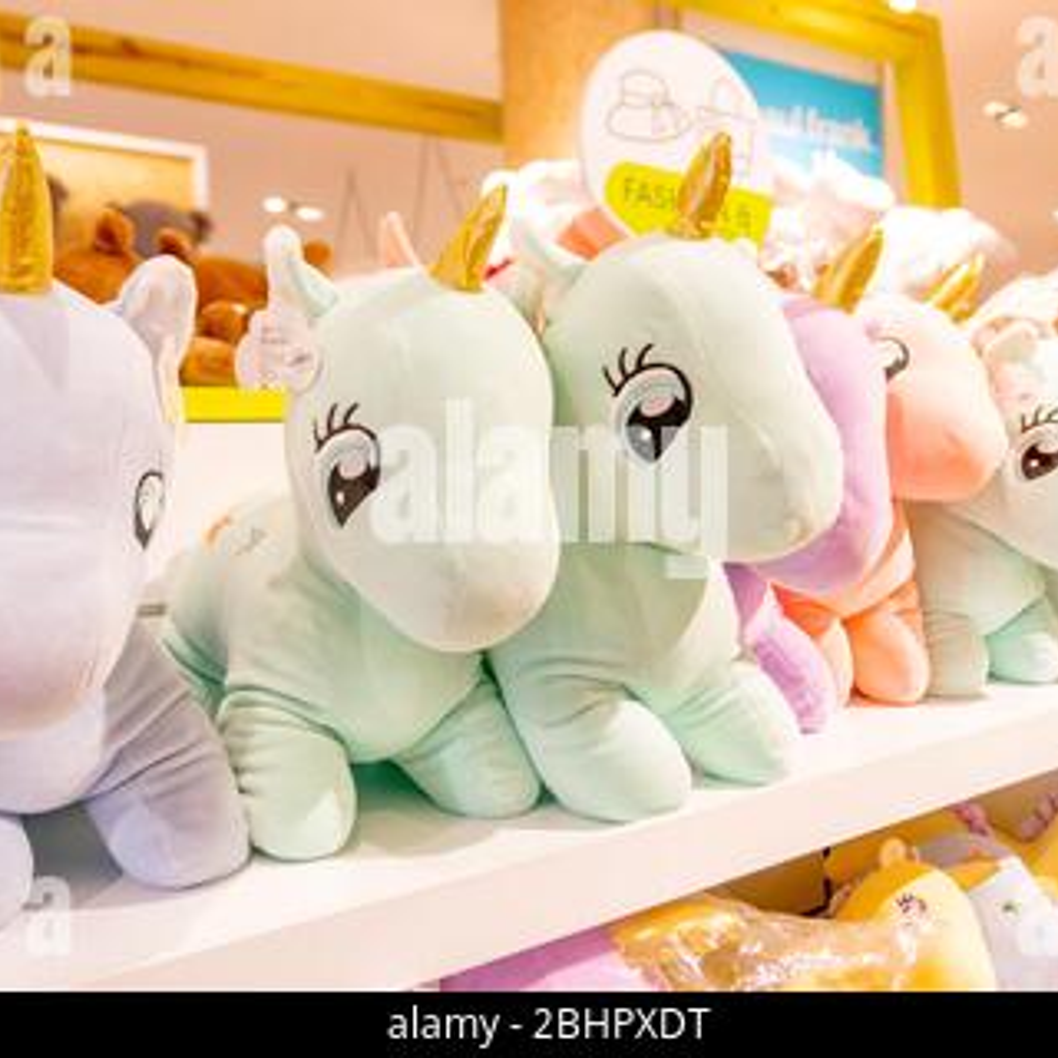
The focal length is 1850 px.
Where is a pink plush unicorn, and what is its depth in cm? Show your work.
Position in the image: (920, 471)
Edge pixels: (871, 699), (953, 269)
Size in the image = √((953 - 871)² + (699 - 269)²) = 438 px
Real size ≈ 34.9 cm
Depth = focal length · real size / size in the image = 1850 · 34.9 / 438 = 147.4 cm
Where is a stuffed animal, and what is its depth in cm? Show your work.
Position in the image: (643, 567)
Edge pixels: (636, 818), (715, 137)
Size in the image = √((715 - 636)² + (818 - 137)²) = 686 px
Real size ≈ 44.2 cm
Depth = focal length · real size / size in the image = 1850 · 44.2 / 686 = 119.2 cm
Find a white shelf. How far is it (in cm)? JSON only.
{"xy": [500, 874], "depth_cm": 112.3}
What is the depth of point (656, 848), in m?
1.192
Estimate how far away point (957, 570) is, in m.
1.590
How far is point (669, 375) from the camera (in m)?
1.161
